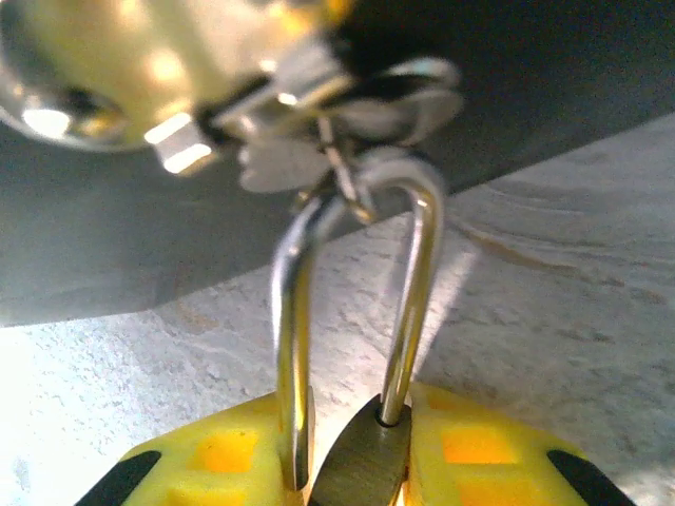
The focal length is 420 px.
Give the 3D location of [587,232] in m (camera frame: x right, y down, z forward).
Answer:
(0.047, -0.004, 0.079)

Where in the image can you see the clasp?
(348, 104)

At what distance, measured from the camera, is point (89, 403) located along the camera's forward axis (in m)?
0.153

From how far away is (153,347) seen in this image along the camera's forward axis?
5.36 inches

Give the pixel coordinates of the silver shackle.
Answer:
[413, 264]

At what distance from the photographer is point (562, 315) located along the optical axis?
81 millimetres

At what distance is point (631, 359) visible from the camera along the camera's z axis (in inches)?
2.98

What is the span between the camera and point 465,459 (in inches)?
2.75

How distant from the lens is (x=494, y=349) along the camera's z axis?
0.087m

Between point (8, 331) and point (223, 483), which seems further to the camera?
point (8, 331)

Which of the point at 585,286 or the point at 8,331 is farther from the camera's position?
the point at 8,331

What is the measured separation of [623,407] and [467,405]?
2.9 cm

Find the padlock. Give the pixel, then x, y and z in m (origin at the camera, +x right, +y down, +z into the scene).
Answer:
[358,480], at (0.003, 0.038, 0.068)

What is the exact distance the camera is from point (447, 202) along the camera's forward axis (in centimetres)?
9.2

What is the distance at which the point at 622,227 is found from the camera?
0.252 ft

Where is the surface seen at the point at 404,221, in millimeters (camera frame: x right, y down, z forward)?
(14, -7, 97)

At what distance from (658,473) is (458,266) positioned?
51 millimetres

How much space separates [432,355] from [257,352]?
5.0 centimetres

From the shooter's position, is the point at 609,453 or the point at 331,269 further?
the point at 331,269

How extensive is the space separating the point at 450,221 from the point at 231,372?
7.6 centimetres
